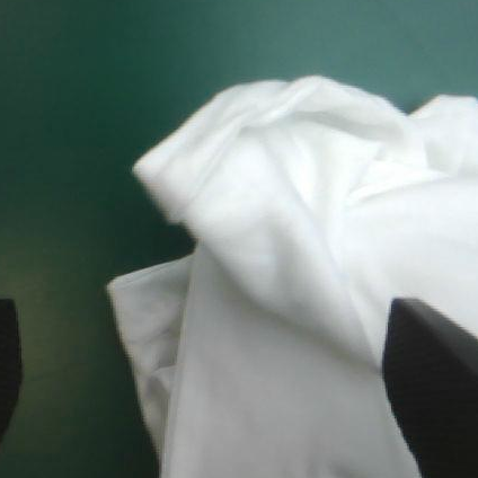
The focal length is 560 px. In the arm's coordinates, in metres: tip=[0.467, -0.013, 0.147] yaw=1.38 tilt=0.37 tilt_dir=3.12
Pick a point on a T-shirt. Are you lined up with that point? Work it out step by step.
T-shirt: pixel (318, 285)
Where the gripper would land: (216, 294)
Gap right in the picture: about 0.027 m
Gap up in the picture: about 0.005 m
Picture right, in the arm's axes = (cos(yaw), sin(yaw)) = (cos(1.38), sin(1.38)) = (0.190, 0.982)
Picture up, in the arm's axes = (-sin(yaw), cos(yaw)) = (-0.982, 0.190)
Move = gap right * picture right + gap up * picture up = 0.027 * (0.190, 0.982) + 0.005 * (-0.982, 0.190) = (0.000, 0.027) m
Target = tip + move = (0.467, -0.013) + (0.000, 0.027) = (0.467, 0.014) m
Length of the move = sqrt(0.000^2 + 0.027^2) = 0.027 m
Lined up (within 0.02 m)? 0.027 >= 0.02, so no
